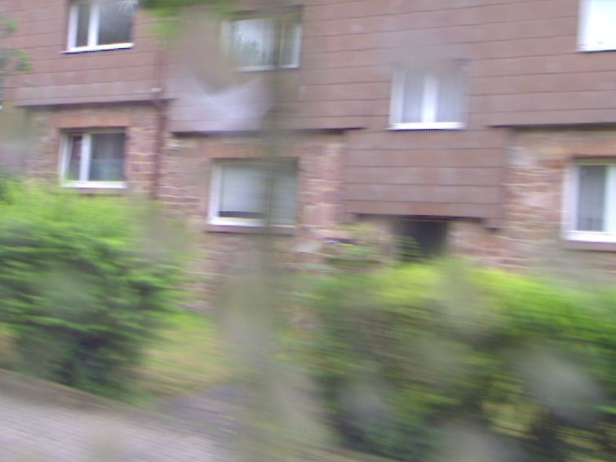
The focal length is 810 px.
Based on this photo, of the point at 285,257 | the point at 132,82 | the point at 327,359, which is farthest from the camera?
the point at 132,82

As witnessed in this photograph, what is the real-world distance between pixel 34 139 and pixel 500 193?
30.6ft

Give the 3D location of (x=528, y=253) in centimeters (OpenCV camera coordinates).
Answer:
(323, 34, 1304)

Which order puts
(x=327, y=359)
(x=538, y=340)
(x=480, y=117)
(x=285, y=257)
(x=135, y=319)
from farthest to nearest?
(x=480, y=117), (x=135, y=319), (x=327, y=359), (x=538, y=340), (x=285, y=257)

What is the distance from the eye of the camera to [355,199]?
13806mm

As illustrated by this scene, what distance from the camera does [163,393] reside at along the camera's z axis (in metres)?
6.93

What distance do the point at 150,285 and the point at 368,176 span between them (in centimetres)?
767

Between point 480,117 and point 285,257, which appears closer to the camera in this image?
point 285,257

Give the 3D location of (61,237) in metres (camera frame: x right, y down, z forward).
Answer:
(-2.09, 0.05, 6.61)

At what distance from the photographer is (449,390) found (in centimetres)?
559

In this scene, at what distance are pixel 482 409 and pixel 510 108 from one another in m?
8.16

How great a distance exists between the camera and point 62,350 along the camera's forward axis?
658 cm

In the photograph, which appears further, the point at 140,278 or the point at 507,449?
the point at 140,278

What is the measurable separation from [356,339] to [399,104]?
28.4ft

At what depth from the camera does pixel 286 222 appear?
8.51ft

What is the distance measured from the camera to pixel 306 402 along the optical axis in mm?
5996

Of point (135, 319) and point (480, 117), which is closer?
point (135, 319)

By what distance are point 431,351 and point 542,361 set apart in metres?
0.68

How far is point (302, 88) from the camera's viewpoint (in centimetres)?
264

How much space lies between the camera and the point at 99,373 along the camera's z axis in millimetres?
6555

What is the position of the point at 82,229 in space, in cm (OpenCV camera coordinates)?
(-190, -1, 661)

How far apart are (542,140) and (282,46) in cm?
1108

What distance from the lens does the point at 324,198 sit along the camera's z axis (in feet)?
46.0
